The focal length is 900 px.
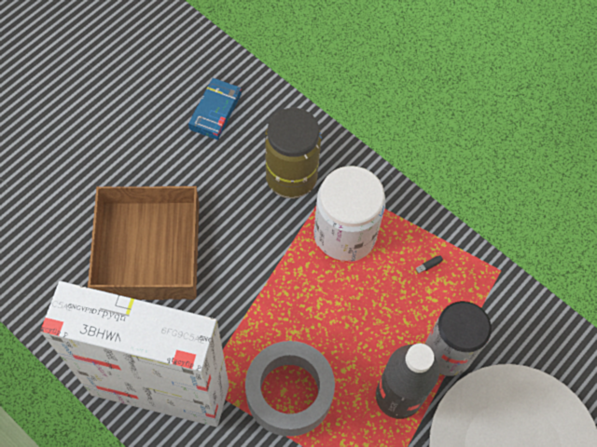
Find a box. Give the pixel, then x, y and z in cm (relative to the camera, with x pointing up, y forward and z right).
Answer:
(215, 109), at (17.0, 132.9, -12.4)

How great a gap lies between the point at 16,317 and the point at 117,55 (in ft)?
1.436

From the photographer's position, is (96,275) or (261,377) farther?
(96,275)

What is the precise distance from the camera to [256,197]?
1.294 meters

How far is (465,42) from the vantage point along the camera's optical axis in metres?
2.454

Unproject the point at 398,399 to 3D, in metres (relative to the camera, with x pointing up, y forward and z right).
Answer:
(-0.212, 1.078, 0.121)

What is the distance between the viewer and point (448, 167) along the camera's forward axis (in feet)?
7.528

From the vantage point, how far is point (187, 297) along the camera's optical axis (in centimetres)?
122.1

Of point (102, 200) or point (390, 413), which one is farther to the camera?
point (102, 200)

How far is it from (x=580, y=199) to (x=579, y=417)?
120.0 cm

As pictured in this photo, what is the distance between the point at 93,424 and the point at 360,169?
1124 mm

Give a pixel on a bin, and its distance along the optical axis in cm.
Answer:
[145,242], 125.8 cm

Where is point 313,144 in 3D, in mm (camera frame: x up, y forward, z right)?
(104, 1176, 20)

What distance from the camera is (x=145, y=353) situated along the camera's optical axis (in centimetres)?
90.5

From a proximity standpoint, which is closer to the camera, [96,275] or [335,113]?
[96,275]

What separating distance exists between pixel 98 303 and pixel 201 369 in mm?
129

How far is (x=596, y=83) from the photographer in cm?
241.1

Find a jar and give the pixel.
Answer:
(349,213)

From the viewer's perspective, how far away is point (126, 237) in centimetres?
126.0

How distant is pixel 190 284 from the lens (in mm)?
1234
